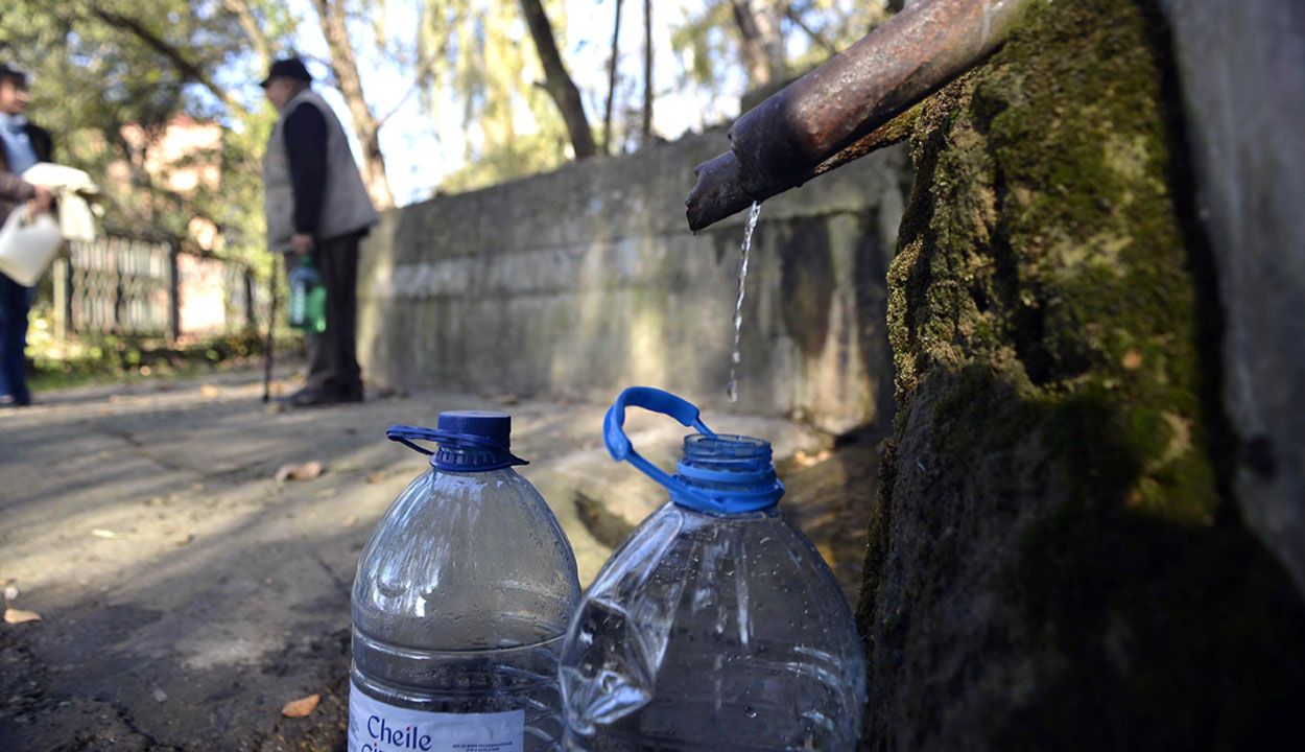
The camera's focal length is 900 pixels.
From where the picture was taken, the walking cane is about 4.84 m away.
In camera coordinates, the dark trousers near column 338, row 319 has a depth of 4.30 m.
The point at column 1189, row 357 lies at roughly 1.15 m from the camera.
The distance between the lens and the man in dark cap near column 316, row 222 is 4.24 m.
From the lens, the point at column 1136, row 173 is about 1.18 m away.
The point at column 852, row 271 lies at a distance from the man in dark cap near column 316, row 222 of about 2.52 m.
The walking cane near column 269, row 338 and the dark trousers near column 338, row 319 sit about 0.78 m from each other.
